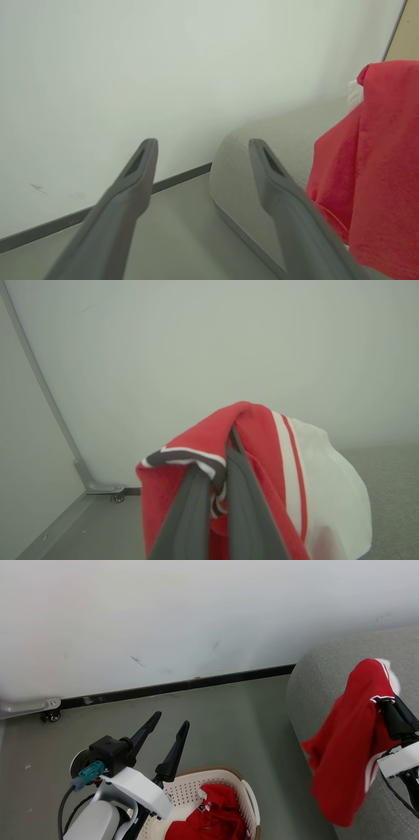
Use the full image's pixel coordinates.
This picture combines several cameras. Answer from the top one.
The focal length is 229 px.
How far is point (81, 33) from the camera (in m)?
0.562
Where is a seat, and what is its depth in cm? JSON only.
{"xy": [240, 175], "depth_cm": 62.1}
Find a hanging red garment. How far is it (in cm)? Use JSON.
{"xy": [397, 161], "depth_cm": 24.6}
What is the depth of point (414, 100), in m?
0.236
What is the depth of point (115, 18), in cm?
59.3
